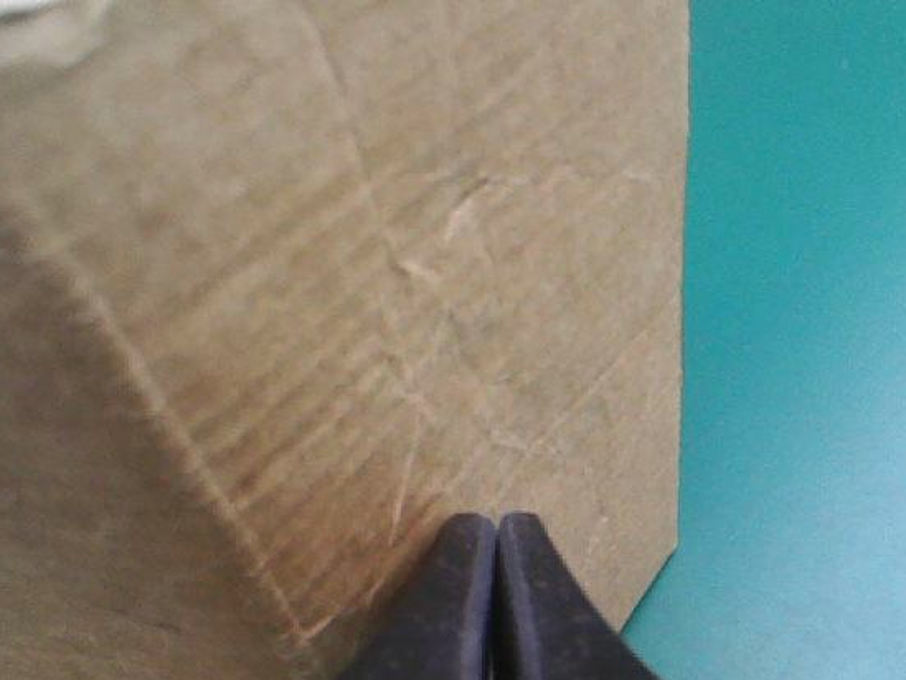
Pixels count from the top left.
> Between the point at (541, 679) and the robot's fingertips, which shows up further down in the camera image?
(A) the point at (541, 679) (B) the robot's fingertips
A
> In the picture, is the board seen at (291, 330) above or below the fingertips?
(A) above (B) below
A
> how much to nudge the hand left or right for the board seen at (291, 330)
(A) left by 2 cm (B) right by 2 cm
A
